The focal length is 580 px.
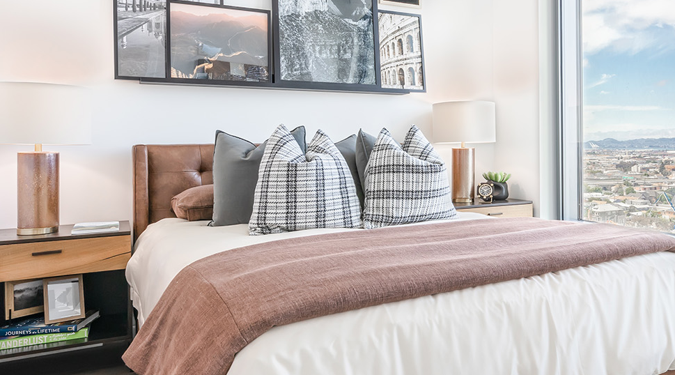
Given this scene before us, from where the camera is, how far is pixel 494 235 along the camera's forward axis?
193cm

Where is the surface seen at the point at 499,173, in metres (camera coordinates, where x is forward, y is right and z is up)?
(3.79, 1.11, 0.09)

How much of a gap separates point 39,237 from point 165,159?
664 mm

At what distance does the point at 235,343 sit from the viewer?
131 centimetres

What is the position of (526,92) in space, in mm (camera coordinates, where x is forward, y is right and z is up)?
(3678, 1277, 637)

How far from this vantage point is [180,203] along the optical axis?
293cm

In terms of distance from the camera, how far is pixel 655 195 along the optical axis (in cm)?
291

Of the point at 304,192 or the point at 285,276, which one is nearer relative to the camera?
the point at 285,276

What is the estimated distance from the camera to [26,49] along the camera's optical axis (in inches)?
120

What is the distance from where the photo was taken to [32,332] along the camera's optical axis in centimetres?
276

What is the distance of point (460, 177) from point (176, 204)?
5.46 feet

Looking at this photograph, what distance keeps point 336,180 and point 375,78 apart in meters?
1.32

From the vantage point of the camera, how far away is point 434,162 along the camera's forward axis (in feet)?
8.74

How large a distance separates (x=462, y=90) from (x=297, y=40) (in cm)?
127

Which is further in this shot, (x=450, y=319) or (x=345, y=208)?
(x=345, y=208)

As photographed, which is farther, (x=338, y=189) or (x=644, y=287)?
(x=338, y=189)

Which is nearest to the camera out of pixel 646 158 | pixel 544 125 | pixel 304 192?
pixel 304 192

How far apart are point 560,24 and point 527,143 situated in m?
0.82

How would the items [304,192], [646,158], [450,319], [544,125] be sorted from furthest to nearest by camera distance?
[544,125], [646,158], [304,192], [450,319]

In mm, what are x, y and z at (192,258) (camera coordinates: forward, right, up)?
(2013, -450, -223)

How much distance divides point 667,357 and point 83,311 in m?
2.41

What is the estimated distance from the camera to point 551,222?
2243 millimetres

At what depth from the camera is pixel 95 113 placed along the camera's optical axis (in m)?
3.16
